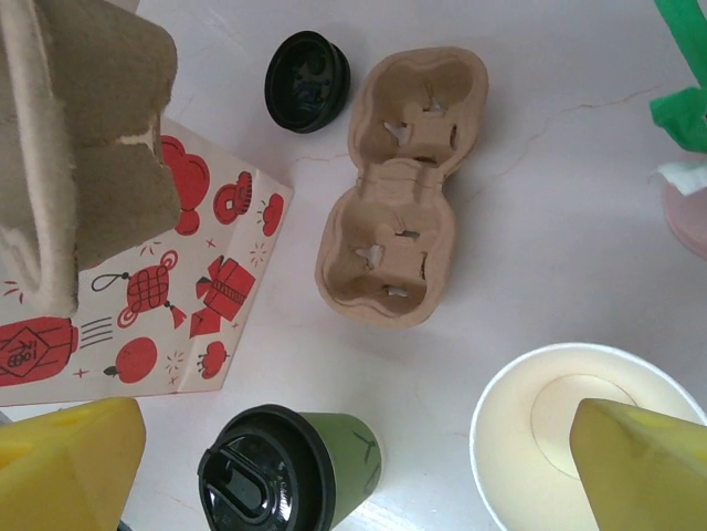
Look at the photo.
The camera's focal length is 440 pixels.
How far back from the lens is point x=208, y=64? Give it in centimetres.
About 54.7 cm.
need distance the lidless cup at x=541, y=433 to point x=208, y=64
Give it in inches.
About 21.4 in.
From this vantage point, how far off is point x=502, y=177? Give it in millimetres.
About 335 mm.
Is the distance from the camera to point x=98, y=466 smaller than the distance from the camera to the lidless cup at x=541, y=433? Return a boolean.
True
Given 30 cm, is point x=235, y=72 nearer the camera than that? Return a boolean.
False
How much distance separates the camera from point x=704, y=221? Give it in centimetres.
About 22.8 cm.
